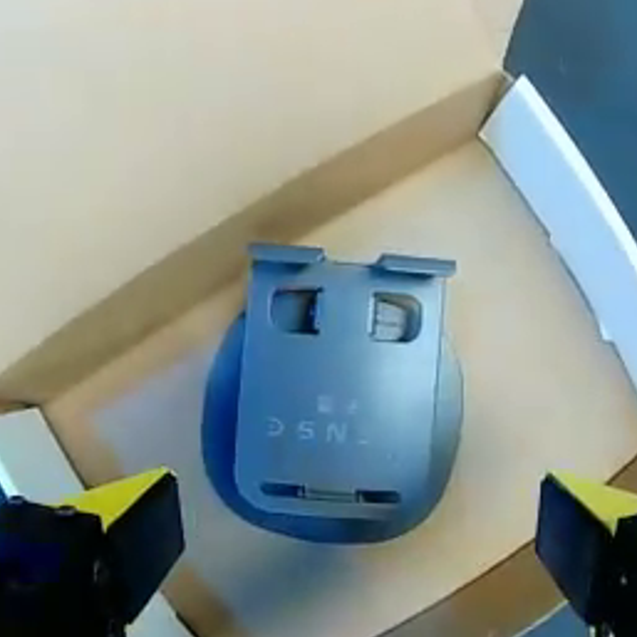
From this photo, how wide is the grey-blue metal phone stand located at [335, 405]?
The grey-blue metal phone stand located at [335, 405]: about 8.3 centimetres.
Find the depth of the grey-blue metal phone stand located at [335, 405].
14.3 centimetres from the camera.
